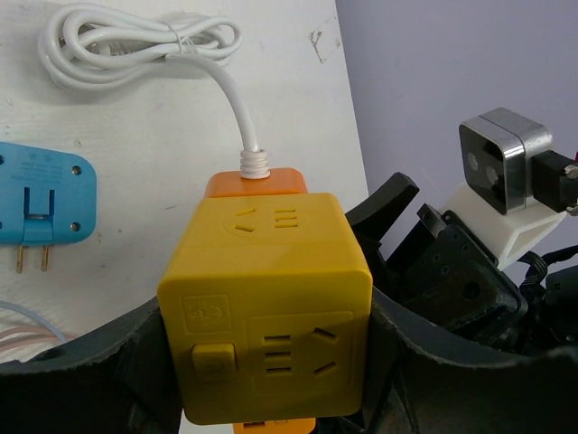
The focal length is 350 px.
- range to the point at x=523, y=306: 146 millimeters
- which nearer the point at x=538, y=106 vs the point at x=134, y=50: The point at x=134, y=50
- est. distance the point at x=448, y=238 to the point at x=523, y=306: 49 millimeters
- nearer item, the point at x=448, y=238 vs the point at x=467, y=107: The point at x=448, y=238
- measured depth of the point at x=202, y=402: 107 millimeters
- lens-to-point at x=19, y=102 distance: 211 millimeters
- 3D dist the point at x=134, y=50 to the point at x=467, y=107: 496 millimeters
